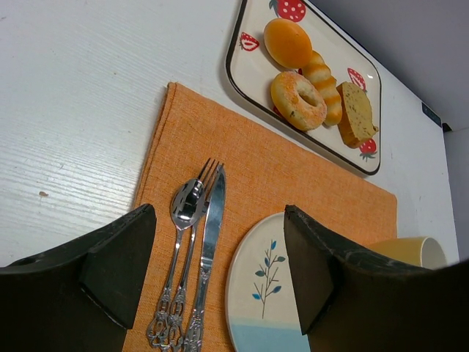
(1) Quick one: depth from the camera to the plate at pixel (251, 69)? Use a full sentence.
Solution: The plate at pixel (251, 69) is at a depth of 42.0 centimeters.
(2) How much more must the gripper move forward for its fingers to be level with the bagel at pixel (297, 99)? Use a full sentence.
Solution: In the gripper's forward direction, the gap from the tips to the bagel at pixel (297, 99) measures 25.9 centimeters.
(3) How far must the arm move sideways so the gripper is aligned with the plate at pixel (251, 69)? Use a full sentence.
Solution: The lateral move that lines the hand up with the plate at pixel (251, 69) is 3.6 centimeters right.
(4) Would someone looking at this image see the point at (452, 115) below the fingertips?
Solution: No.
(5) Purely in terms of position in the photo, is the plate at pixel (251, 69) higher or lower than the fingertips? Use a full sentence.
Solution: The plate at pixel (251, 69) is higher in the photo.
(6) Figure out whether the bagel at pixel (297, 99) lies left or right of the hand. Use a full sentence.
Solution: With respect to the fingers, the bagel at pixel (297, 99) is located on the right.
